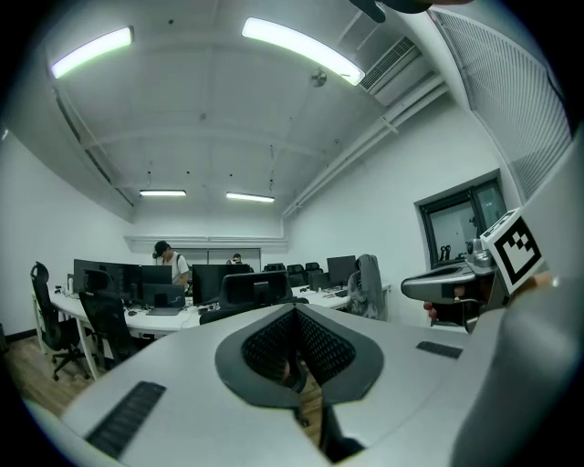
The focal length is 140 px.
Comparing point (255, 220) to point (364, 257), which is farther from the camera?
point (255, 220)

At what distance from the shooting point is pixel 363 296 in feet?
4.072

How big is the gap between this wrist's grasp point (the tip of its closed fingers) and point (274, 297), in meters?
0.586

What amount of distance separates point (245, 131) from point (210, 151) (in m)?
0.928

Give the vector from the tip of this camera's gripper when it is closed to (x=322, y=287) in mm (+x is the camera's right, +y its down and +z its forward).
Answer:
(427, 727, 1799)

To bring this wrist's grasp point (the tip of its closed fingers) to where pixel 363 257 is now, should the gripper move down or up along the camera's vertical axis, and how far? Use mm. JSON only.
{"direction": "down", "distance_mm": 189}

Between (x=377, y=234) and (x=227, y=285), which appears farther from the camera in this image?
(x=377, y=234)

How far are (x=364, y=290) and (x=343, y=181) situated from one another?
2.333 m

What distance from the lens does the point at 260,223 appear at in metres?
4.675

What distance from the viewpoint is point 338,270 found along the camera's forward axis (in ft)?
6.428

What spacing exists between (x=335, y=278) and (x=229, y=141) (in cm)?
312.6

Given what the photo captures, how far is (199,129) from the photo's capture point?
69.02 inches

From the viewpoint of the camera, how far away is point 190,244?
12.021ft

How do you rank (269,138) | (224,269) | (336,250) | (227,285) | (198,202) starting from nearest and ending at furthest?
(227,285), (224,269), (269,138), (336,250), (198,202)

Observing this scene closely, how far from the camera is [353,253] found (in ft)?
8.432

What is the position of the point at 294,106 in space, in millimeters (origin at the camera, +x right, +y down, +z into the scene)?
(26, -2067, 1744)

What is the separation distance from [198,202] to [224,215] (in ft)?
3.300

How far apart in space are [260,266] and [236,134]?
4.052m

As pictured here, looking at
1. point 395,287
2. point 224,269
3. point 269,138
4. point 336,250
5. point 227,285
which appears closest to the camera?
point 227,285

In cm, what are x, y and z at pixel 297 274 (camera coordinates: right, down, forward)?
(10.5, 79.6, 268.6)

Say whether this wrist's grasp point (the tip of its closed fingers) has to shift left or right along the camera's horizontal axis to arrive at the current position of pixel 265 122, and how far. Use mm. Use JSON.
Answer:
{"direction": "left", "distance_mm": 490}

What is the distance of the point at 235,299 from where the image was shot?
55.2cm

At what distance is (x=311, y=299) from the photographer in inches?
60.79

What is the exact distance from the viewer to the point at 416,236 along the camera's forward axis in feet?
5.015

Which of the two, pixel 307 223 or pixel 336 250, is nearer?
pixel 336 250

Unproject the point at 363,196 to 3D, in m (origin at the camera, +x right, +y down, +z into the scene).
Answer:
(1.316, -0.704, 2.346)

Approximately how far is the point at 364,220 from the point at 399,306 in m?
1.558
